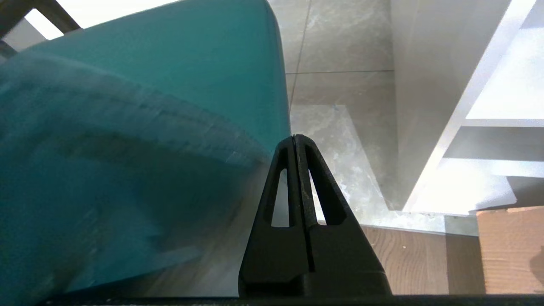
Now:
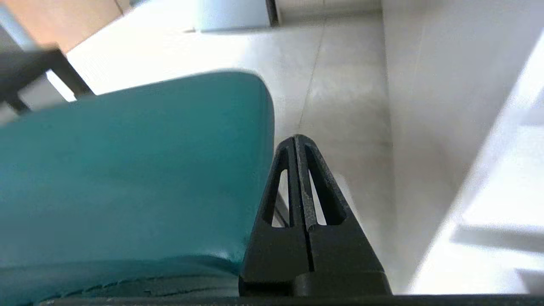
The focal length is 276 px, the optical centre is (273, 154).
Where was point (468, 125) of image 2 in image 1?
[475, 24]
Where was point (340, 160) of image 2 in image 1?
[341, 90]
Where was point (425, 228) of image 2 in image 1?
[426, 139]
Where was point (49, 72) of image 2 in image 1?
[32, 13]
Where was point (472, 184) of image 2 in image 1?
[474, 81]
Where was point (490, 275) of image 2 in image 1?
[481, 183]
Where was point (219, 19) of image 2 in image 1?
out of view
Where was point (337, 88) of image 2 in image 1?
[336, 15]
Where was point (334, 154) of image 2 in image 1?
[335, 84]
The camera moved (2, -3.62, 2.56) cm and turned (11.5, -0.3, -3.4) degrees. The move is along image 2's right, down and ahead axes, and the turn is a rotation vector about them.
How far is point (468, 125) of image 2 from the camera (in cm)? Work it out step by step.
In image 1: (475, 24)
Lens distortion: small
Without the rotation = (475, 24) rotated by (-11.5, 0.3, 3.4) degrees = (469, 97)
Parallax in y = 97 - 125 = -28 px
Pixels from centre = 97 - 154 = -57 px
Depth = (focal length × move down - pixels from centre × move ahead) / parallax = (276 × (-3.62) - (-57) × 2.56) / (-28) = (-999.12 - (-145.92)) / (-28) = -853.2 / (-28) = 30.5 cm
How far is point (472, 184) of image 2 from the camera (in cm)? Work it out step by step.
In image 1: (474, 81)
Lens distortion: small
Without the rotation = (474, 81) rotated by (-11.5, 0.3, 3.4) degrees = (473, 149)
Parallax in y = 149 - 184 = -35 px
Pixels from centre = 149 - 154 = -5 px
Depth = (focal length × move down - pixels from centre × move ahead) / parallax = (276 × (-3.62) - (-5) × 2.56) / (-35) = (-999.12 - (-12.8)) / (-35) = -986.32 / (-35) = 28.2 cm
